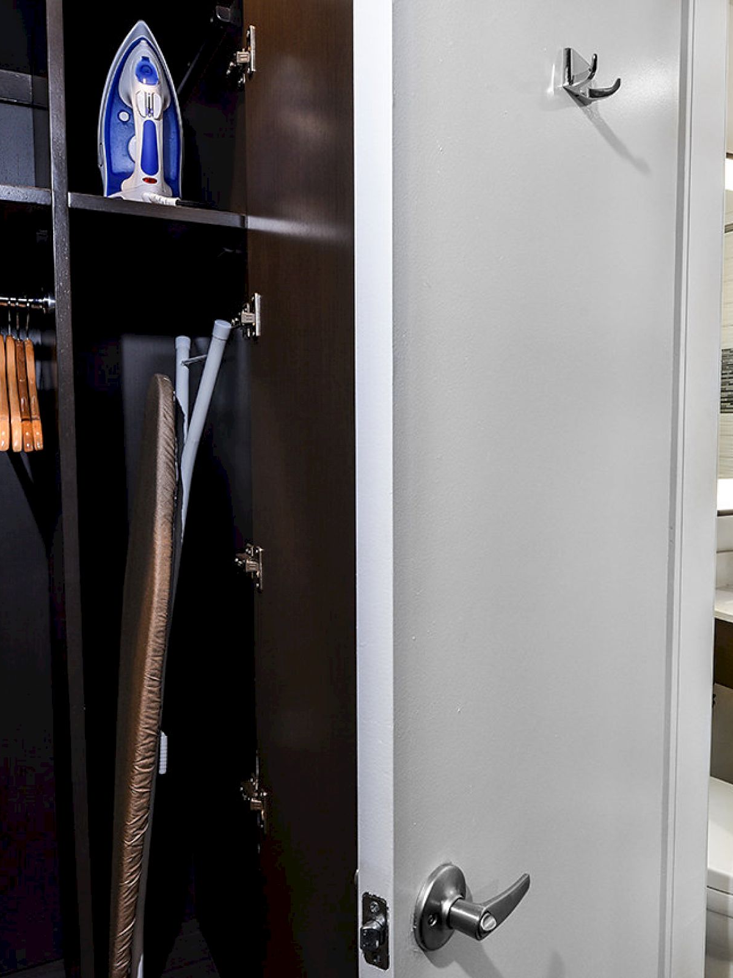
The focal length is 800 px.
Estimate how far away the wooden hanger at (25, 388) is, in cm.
145.8
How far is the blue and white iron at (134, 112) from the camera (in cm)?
143.7
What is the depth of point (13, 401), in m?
1.445
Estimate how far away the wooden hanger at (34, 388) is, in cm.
145.7
